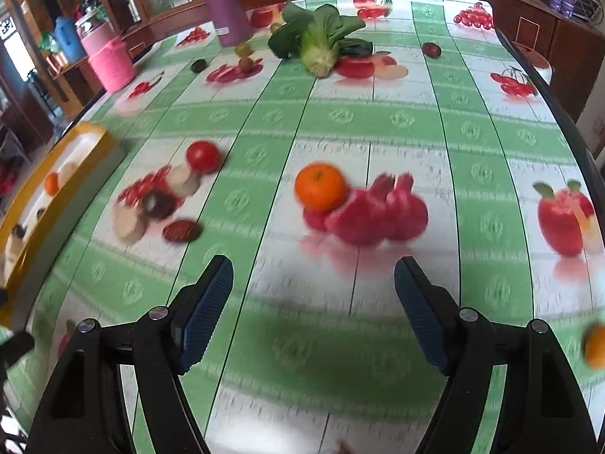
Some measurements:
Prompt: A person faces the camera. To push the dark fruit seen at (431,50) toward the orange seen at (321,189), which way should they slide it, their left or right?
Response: right

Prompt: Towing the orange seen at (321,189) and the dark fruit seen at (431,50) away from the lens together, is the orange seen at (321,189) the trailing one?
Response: yes

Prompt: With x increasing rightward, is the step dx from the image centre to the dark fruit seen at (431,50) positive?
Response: yes

